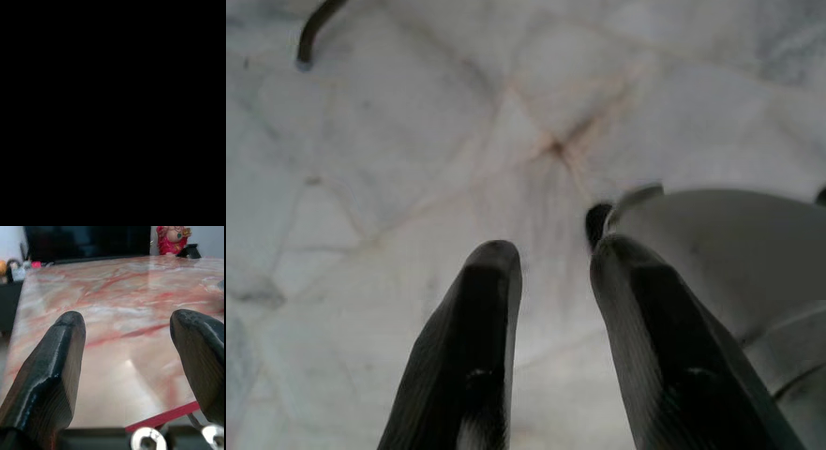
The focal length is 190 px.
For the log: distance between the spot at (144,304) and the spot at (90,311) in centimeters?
12.2
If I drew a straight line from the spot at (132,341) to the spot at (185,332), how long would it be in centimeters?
20.3
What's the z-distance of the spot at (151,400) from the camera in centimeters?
19.3
